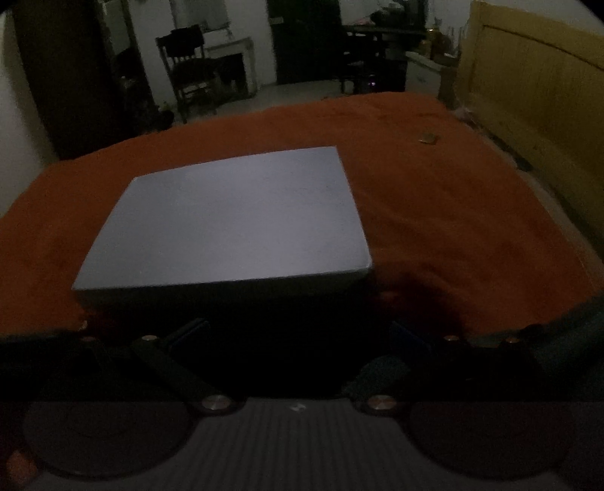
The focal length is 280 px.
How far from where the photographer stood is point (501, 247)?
0.412m

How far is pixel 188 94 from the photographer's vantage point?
2402 mm

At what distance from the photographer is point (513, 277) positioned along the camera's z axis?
0.370 meters

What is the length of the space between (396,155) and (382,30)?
1163 mm

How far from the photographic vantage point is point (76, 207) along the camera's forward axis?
651 millimetres

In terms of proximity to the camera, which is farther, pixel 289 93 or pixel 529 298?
pixel 289 93

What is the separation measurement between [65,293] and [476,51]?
135.8 cm

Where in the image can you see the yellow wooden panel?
[536, 87]

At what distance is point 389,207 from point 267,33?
2.977 metres

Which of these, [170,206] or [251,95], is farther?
[251,95]

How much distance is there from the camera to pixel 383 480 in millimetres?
36

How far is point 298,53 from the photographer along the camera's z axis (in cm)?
248.1

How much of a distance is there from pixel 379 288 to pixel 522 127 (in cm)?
71.8

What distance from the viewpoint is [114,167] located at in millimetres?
793

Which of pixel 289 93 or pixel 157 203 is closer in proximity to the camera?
pixel 157 203

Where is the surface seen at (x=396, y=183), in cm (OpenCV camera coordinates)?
(18.8, -15.0, 54.8)

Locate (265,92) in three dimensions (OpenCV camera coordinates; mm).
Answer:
(-416, -1734, 2610)

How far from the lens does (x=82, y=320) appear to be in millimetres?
383
